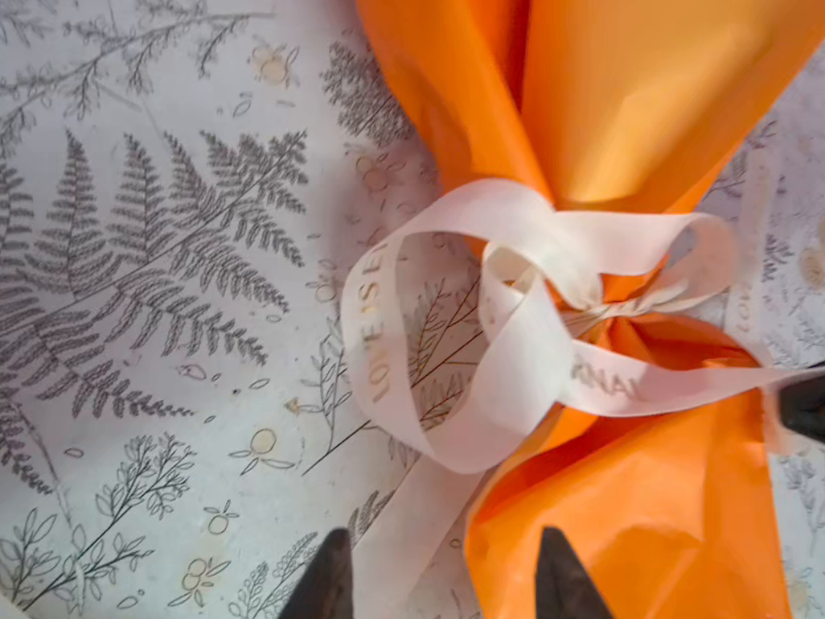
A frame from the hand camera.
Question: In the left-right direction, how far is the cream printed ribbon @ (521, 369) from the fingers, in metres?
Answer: That's 0.024 metres to the right.

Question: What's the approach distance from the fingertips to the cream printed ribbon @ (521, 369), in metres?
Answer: I'd say 0.070 metres.

